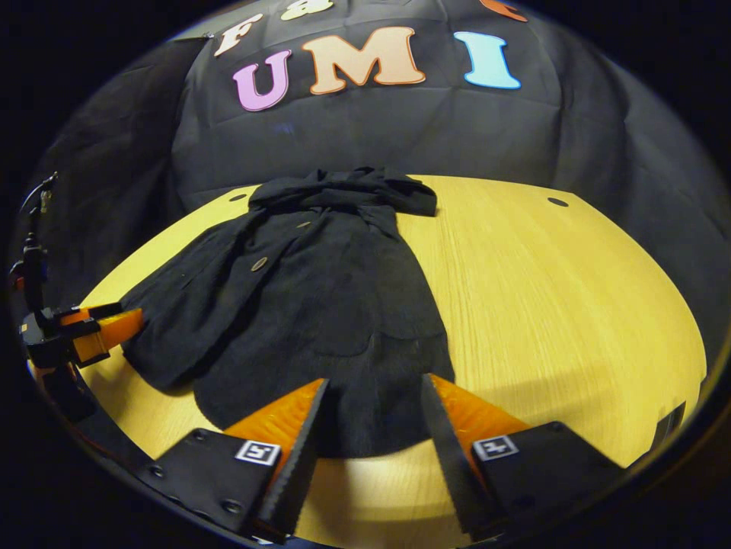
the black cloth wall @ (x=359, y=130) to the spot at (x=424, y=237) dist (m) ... 0.581
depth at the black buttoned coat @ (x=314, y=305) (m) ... 0.207
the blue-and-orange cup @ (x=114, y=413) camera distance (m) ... can't see any blue-and-orange cup
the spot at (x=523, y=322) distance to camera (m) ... 0.172
